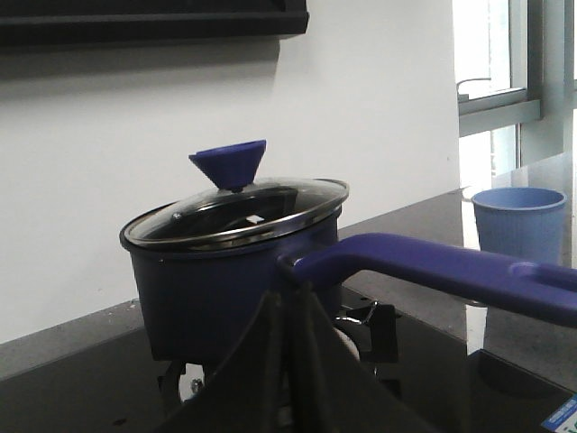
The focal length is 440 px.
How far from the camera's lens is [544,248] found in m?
0.405

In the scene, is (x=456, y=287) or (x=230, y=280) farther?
(x=230, y=280)

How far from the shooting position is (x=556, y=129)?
1.614 meters

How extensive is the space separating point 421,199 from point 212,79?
47.0cm

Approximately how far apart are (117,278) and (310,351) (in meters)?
0.522

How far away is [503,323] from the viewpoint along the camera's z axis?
1.377ft

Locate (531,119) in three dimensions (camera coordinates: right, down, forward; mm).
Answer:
(881, -287, 1632)

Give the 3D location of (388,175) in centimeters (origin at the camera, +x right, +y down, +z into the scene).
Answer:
(17.6, -4.1, 79.1)

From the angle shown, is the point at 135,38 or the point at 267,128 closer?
the point at 135,38

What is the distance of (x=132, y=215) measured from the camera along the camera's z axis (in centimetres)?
55.2

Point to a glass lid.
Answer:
(244, 207)

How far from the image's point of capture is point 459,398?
0.331 m

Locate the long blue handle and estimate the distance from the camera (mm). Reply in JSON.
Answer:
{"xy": [433, 269], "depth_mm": 207}

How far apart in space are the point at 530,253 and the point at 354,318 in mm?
175

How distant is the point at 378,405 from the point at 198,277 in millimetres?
216

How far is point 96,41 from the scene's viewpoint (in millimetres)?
459

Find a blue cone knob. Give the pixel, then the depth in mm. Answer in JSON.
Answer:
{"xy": [230, 162], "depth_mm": 318}

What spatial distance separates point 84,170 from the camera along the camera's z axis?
0.517m

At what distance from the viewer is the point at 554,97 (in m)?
1.591

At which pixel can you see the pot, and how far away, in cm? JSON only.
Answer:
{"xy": [217, 280], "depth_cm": 27.1}
